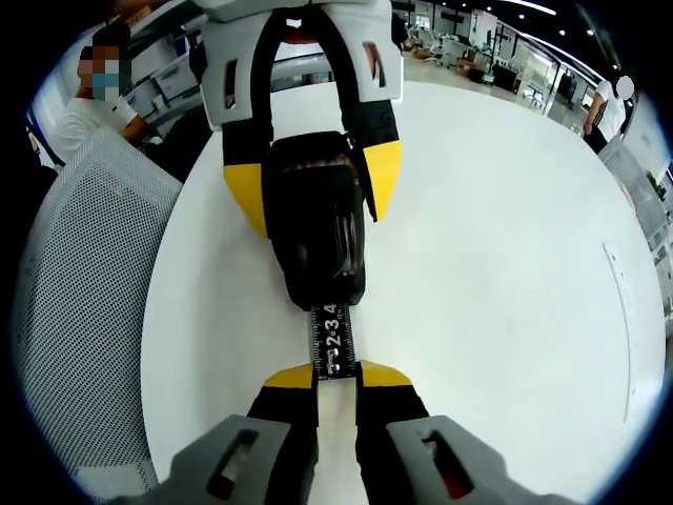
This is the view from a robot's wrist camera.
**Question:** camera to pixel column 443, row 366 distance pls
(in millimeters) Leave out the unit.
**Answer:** 119

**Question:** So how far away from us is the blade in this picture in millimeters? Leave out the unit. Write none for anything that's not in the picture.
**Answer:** 117

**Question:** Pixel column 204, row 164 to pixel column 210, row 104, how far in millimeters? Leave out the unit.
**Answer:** 216

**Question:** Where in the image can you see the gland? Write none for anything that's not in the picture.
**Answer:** none

